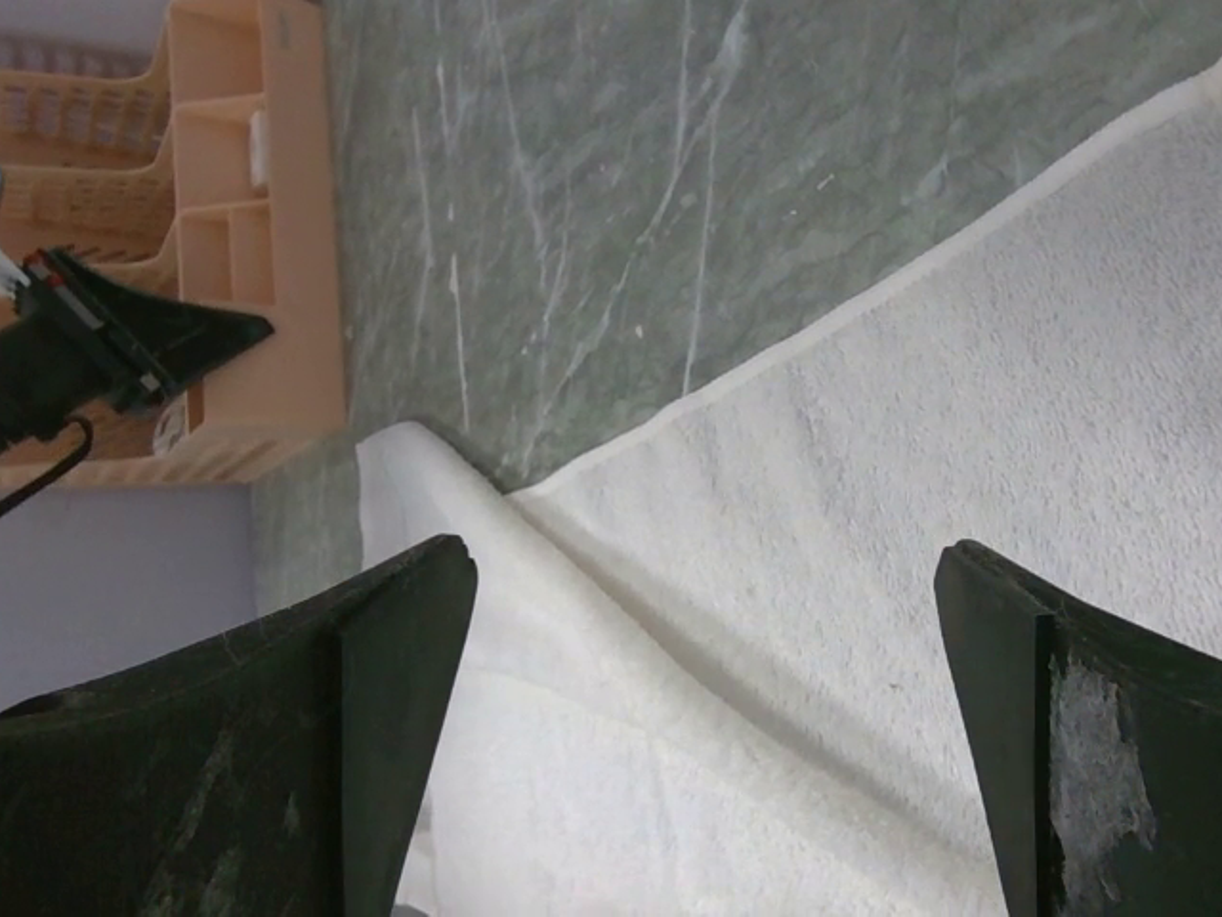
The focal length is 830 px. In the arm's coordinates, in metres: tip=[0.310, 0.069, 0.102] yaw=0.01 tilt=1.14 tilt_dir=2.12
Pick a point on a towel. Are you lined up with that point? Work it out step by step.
Towel: pixel (1144, 392)
Going straight down, the gripper lands at: (989, 533)
Error right in the picture ≈ 0.039 m
Error up in the picture ≈ 0.034 m
Picture right, in the arm's axes = (cos(yaw), sin(yaw)) = (cos(0.01), sin(0.01)) = (1.000, 0.010)
Picture up, in the arm's axes = (-sin(yaw), cos(yaw)) = (-0.010, 1.000)
Move = error right × picture right + error up × picture up = 0.039 × (1.000, 0.010) + 0.034 × (-0.010, 1.000) = (0.039, 0.034) m
Target = tip + move = (0.310, 0.069) + (0.039, 0.034) = (0.349, 0.103) m
Distance to move = √(0.039² + 0.034²) = 0.052 m
Lined up (within 0.02 m)? 0.052 ≥ 0.02, so no
